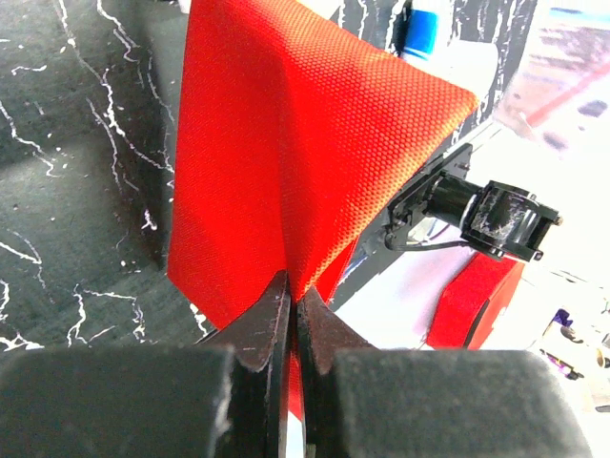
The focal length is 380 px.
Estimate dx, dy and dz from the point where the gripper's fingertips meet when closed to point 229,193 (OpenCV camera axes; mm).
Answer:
(-26, -35, 4)

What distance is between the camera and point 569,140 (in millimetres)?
629

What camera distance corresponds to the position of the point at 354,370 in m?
0.032

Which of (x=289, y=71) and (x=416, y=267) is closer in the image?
(x=289, y=71)

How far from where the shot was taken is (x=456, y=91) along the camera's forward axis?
0.097 meters

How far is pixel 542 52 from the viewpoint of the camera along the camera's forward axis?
1.893 ft

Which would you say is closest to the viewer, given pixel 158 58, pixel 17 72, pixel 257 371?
pixel 257 371

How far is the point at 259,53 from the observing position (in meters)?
0.124

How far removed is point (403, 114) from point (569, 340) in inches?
121.68

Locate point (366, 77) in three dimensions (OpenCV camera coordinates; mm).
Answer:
(19, -43, 104)

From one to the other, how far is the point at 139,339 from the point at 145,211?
0.338 feet

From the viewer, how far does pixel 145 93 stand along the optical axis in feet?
0.662

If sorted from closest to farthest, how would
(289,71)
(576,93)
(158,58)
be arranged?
(289,71) → (158,58) → (576,93)

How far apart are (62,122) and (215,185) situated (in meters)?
0.090

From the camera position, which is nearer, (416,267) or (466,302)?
(416,267)

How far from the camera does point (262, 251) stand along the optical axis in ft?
0.482

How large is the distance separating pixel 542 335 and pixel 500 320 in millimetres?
1973

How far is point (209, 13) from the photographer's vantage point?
13.9cm

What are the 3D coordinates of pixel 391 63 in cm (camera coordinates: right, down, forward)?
(2.6, -4.7, 10.5)

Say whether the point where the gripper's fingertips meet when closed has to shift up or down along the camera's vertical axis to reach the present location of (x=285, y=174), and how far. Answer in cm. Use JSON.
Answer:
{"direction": "up", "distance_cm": 3.7}

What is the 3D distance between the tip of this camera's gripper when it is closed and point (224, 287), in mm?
39

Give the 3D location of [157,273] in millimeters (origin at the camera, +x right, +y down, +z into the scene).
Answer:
(-98, 29, 260)

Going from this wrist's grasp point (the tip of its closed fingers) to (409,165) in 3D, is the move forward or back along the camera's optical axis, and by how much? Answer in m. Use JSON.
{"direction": "back", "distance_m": 0.050}

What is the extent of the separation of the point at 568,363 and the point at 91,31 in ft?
10.217

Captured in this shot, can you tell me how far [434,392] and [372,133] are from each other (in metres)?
0.080

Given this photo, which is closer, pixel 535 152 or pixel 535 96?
pixel 535 96

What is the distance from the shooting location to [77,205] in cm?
20.2
